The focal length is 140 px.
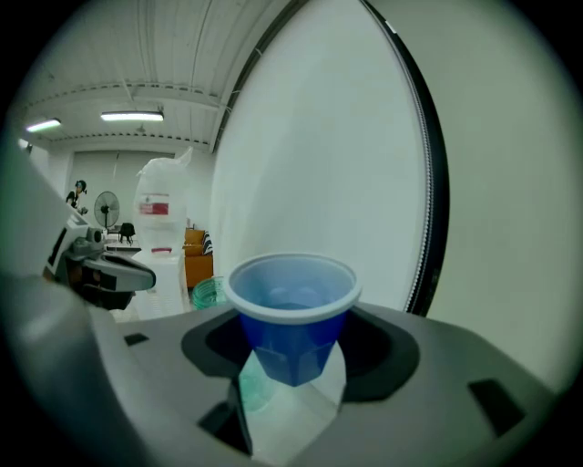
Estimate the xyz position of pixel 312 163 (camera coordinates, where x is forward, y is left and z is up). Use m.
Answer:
(0.191, -0.027, 0.100)

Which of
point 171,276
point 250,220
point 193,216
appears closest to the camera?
point 250,220

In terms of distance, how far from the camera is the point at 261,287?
10.7 centimetres

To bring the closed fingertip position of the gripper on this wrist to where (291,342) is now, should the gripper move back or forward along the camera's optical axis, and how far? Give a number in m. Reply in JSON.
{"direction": "back", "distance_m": 0.040}

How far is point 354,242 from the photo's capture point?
137mm

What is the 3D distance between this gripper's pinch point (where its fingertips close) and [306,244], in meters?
0.100

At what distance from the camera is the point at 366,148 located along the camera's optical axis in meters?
0.124

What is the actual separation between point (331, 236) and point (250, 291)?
0.108m

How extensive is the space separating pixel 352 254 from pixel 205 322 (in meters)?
0.138

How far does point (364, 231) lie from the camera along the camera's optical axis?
5.06 inches

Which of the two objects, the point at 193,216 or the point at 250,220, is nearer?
the point at 250,220

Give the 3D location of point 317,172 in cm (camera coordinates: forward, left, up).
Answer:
(18.4, -3.2, 8.2)

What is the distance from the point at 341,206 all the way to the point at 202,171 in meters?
3.860

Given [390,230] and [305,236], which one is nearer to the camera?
[390,230]

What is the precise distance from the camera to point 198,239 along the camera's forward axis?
247.5 cm

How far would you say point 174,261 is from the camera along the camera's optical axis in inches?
21.95

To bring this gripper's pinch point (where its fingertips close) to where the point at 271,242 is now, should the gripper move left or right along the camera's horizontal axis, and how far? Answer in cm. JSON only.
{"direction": "left", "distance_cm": 4.1}

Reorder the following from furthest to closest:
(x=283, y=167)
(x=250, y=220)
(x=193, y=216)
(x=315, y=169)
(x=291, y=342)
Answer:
1. (x=193, y=216)
2. (x=250, y=220)
3. (x=283, y=167)
4. (x=315, y=169)
5. (x=291, y=342)

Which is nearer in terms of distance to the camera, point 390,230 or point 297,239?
point 390,230

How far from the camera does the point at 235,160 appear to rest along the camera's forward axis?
68.3cm

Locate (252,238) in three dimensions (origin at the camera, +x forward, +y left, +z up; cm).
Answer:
(38.1, 11.9, -2.1)

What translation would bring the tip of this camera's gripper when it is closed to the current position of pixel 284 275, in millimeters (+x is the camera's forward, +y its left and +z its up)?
(5, 1, 16)

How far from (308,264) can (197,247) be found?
1.917 meters

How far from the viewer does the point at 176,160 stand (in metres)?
0.529

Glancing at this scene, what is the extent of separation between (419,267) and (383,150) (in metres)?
0.114

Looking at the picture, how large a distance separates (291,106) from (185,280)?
109.0cm

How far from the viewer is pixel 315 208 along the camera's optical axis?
185mm
